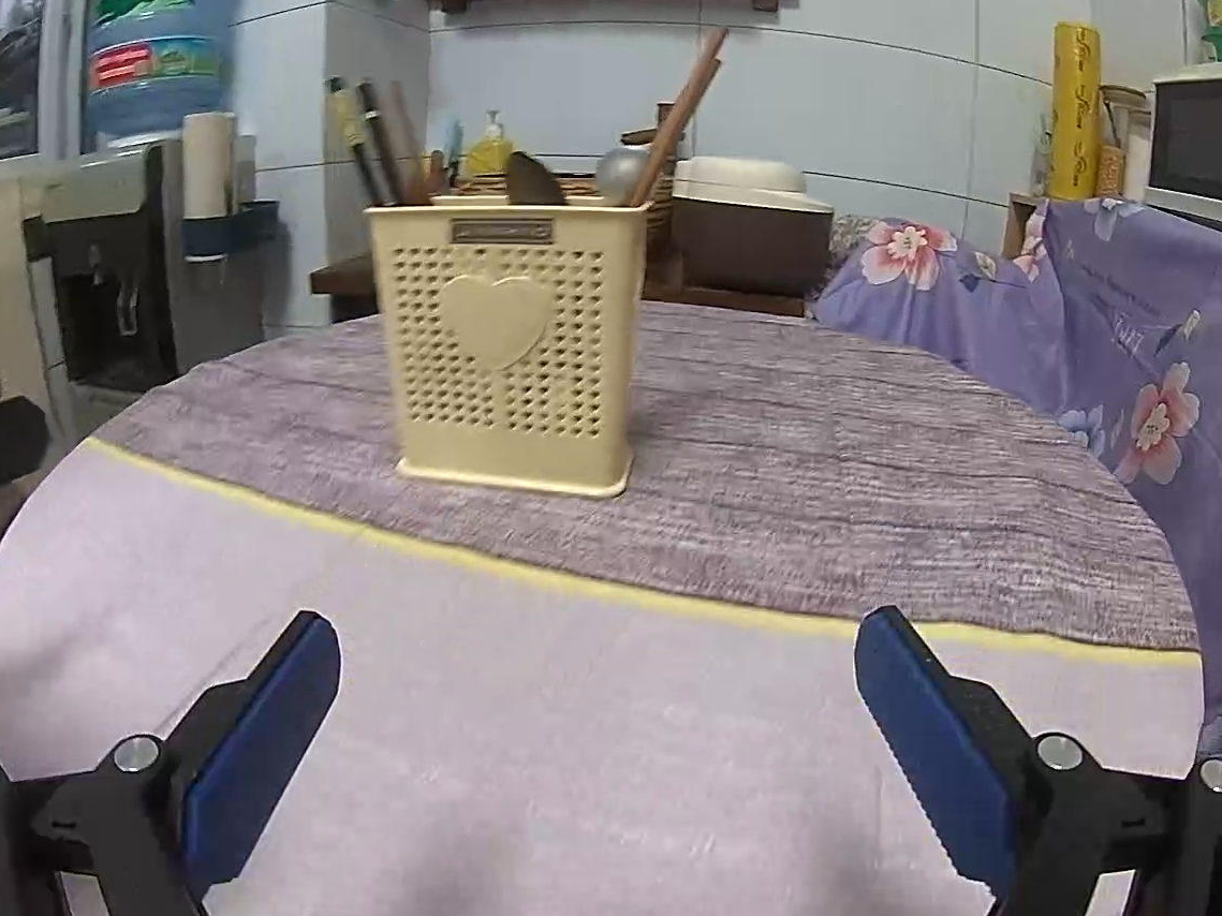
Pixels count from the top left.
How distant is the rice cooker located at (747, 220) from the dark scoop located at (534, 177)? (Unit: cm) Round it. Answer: ~57cm
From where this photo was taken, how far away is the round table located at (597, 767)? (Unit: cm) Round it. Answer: Approximately 20cm.
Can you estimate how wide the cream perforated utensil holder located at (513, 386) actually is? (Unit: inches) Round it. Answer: Best guess: 5in.
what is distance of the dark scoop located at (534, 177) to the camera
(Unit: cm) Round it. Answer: The camera is 34cm from the dark scoop located at (534, 177).
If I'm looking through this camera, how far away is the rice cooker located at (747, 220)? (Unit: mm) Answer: Somewhere near 833mm.
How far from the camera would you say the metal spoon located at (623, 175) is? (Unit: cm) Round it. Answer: About 34cm.
